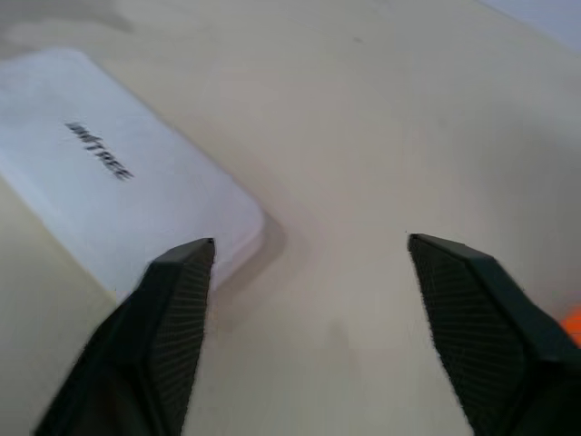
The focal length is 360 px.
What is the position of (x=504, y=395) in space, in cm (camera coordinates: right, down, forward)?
(3.8, 3.1, 6.2)

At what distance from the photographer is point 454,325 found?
0.077 meters

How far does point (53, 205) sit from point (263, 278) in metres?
0.105

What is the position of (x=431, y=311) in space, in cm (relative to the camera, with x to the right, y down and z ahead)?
(3.7, 2.3, 8.9)

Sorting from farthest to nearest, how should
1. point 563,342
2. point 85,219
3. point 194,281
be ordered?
1. point 85,219
2. point 194,281
3. point 563,342

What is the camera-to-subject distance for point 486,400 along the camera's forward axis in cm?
6.6

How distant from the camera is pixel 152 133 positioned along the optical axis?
196 mm

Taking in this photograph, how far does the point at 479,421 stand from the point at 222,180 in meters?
0.150

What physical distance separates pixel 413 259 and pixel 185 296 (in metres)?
0.064

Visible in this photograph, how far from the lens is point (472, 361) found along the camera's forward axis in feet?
0.231

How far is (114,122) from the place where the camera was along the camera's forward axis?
0.644 feet

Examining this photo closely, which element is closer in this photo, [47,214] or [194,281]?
[194,281]

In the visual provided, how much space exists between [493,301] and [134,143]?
18.1cm

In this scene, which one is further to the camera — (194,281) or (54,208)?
(54,208)

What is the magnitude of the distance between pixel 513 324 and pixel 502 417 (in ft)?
0.057

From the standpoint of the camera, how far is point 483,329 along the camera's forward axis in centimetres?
6.7

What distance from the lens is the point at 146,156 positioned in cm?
18.6

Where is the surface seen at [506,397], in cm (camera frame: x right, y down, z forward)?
(3.8, 3.1, 6.1)

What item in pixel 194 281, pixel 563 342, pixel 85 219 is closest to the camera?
pixel 563 342

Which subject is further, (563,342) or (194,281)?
(194,281)

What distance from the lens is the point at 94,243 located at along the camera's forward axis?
156 mm

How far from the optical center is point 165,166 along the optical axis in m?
0.184
